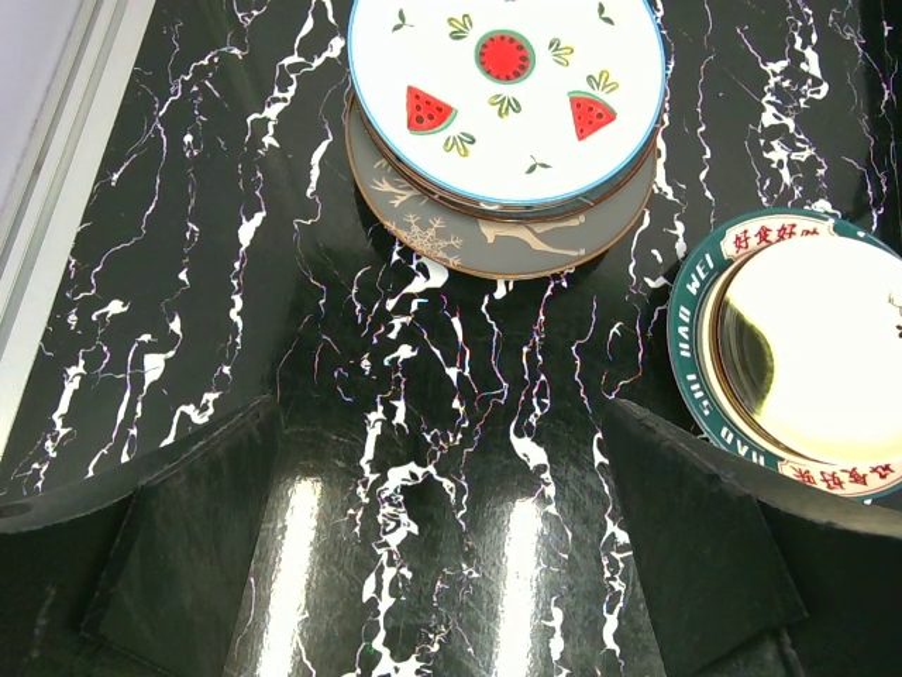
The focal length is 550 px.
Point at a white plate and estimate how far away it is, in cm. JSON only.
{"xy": [502, 141], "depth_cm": 35.0}
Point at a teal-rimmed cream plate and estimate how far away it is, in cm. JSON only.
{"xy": [702, 282], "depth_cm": 37.2}
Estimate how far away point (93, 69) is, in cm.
41.4
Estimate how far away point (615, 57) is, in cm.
36.5
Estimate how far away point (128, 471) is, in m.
0.093
